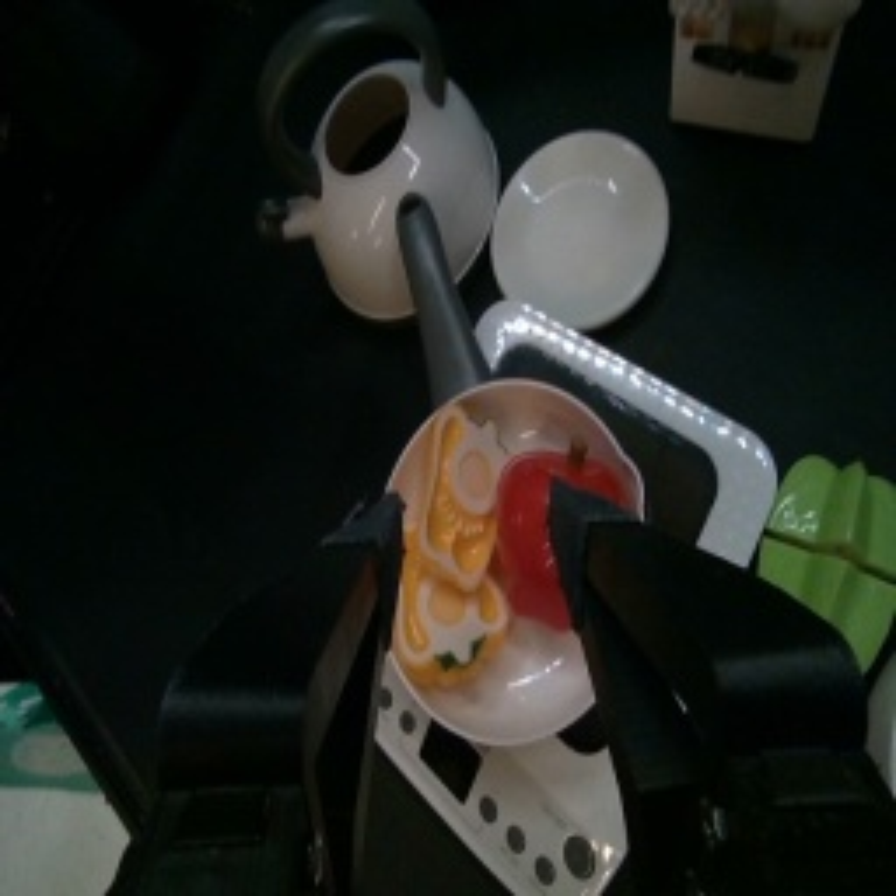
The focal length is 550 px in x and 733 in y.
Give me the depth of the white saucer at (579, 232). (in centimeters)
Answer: 32.2 centimeters
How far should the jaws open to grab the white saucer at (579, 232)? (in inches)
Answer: 3.8 inches
